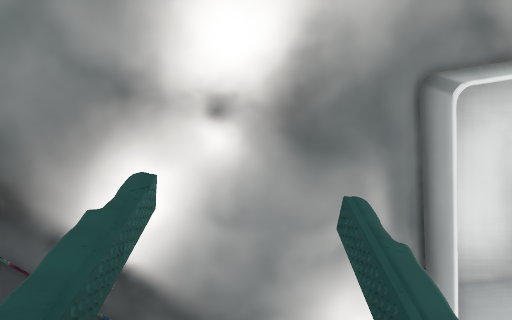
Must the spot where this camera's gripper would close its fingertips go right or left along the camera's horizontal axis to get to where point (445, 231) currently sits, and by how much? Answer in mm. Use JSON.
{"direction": "right", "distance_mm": 119}

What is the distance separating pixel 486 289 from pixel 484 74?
0.160 meters

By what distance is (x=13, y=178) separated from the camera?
0.898ft

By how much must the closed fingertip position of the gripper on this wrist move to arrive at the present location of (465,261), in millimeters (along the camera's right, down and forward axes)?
(157, 56, 111)

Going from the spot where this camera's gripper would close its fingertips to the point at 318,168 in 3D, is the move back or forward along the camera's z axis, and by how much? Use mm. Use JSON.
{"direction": "forward", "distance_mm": 96}

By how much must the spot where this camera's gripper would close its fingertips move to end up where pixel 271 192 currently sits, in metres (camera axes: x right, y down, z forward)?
(0.014, 0.005, 0.103)

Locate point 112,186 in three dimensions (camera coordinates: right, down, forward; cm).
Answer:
(-10.4, 1.9, 27.3)

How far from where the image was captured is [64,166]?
269 millimetres

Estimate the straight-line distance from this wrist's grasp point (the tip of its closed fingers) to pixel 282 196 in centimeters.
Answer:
10.6

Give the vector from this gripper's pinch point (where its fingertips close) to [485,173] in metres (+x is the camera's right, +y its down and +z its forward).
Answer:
(0.159, -0.009, 0.090)

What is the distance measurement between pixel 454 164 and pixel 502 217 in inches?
3.77

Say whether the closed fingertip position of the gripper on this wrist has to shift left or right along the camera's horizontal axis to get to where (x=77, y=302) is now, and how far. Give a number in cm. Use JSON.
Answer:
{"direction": "left", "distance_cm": 3.9}

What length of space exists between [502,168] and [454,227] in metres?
0.072

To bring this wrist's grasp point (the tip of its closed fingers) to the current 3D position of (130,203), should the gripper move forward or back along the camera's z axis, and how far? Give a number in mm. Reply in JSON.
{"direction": "back", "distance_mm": 33}

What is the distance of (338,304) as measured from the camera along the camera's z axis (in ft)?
0.974

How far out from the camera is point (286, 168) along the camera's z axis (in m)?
0.264

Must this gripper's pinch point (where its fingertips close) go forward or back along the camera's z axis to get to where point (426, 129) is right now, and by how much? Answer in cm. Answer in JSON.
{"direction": "forward", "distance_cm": 7.1}

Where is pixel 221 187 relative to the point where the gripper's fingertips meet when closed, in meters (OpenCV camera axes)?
(-0.022, 0.001, 0.103)

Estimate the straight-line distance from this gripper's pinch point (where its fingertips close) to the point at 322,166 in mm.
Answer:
109

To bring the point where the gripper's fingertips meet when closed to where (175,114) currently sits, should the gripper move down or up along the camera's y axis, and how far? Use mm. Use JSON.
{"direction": "up", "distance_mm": 49}
